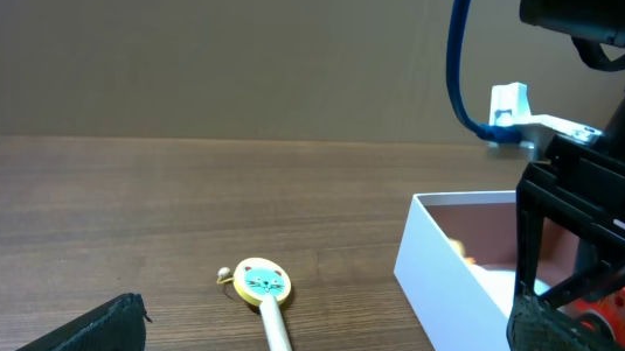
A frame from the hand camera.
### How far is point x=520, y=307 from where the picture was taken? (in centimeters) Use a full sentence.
The depth of point x=520, y=307 is 8.7 cm.

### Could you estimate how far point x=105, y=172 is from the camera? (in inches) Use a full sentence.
Measured from the camera, point x=105, y=172 is 19.0 in away.

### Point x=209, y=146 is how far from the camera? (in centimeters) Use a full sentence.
Along the camera's viewing axis, point x=209, y=146 is 57.5 cm out.

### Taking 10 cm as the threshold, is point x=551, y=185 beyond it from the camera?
yes

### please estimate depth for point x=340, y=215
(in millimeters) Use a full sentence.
The distance from the camera to point x=340, y=215 is 444 mm.

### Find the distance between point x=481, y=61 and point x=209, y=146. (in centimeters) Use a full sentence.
The distance separating point x=481, y=61 and point x=209, y=146 is roughly 45.1 cm.

